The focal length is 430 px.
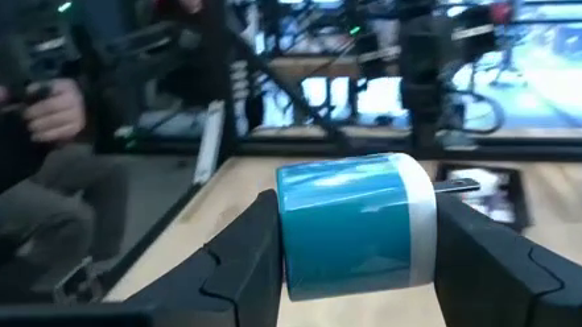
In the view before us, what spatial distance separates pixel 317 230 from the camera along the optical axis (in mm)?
93

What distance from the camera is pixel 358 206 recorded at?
93 millimetres

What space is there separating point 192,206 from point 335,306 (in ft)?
0.974

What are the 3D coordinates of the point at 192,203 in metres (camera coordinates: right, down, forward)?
(-0.145, 0.059, 0.650)

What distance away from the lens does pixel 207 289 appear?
6.3 centimetres

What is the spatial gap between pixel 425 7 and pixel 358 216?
1.745 ft

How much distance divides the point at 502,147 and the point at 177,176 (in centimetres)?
57.6

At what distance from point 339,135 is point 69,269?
0.479 m

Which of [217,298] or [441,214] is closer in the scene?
[217,298]

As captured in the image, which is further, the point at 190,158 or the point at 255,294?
the point at 190,158

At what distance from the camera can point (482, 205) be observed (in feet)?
1.719

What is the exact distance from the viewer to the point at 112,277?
496 millimetres

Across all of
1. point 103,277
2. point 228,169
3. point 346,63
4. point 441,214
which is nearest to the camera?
point 441,214

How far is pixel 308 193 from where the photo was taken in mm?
96

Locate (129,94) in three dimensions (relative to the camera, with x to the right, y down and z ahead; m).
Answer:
(-0.311, -0.136, 0.850)

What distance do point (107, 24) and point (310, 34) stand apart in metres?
1.855

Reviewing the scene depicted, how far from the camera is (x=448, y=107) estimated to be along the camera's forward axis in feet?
2.305

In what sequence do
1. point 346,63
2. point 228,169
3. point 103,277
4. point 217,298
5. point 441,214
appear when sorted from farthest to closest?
point 346,63 → point 228,169 → point 103,277 → point 441,214 → point 217,298

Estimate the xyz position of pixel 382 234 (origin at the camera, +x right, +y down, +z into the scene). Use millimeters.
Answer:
(20, 15, 92)

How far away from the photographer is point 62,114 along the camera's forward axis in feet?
2.060

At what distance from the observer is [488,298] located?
0.229ft

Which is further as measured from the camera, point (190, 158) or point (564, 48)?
point (564, 48)

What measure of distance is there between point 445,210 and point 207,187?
0.629m
